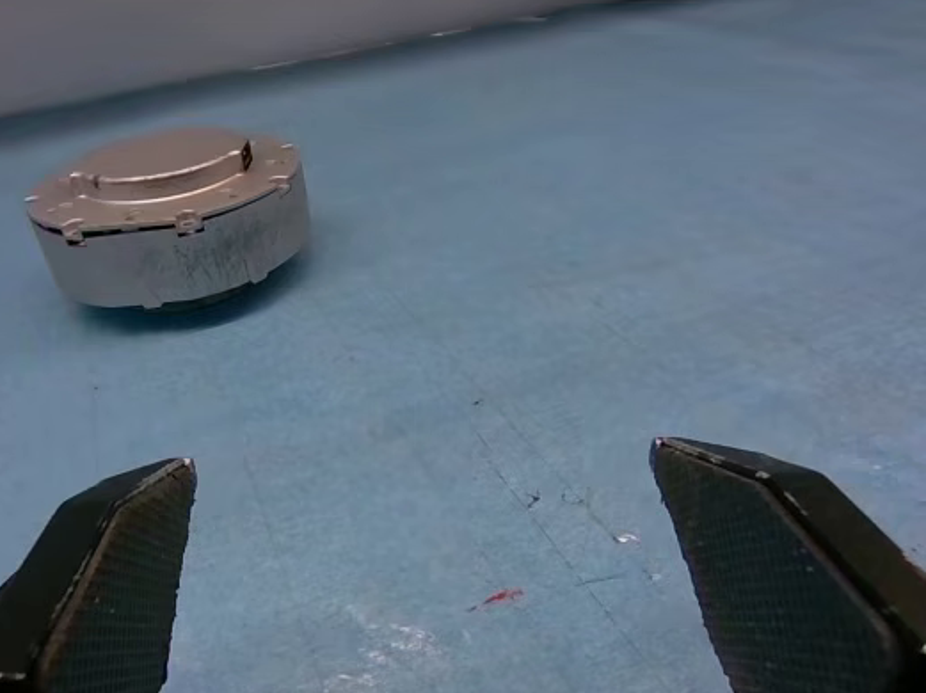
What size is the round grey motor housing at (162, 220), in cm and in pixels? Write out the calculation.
Physical span ≈ 8.7 cm
Edge pixels: (41, 245), (304, 192)
Span in pixels = sqrt((304 - 41)^2 + (245 - 192)^2) = 268 px
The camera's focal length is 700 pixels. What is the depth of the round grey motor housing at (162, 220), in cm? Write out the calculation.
Distance = focal length * physical span / span in pixels = 700 * 8.7 / 268 = 22.7 cm
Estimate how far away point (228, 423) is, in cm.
18.7
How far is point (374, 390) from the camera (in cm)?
19.3
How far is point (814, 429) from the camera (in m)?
0.167
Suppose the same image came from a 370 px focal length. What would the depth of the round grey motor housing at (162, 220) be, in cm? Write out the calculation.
Distance = focal length * physical span / span in pixels = 370 * 8.7 / 268 = 12.0 cm
